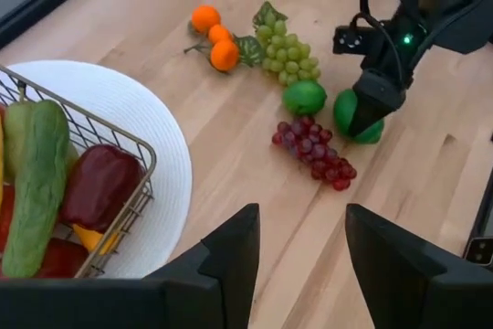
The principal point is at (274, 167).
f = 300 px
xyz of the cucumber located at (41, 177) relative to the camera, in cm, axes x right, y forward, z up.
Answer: (-20.4, 25.7, -0.9)
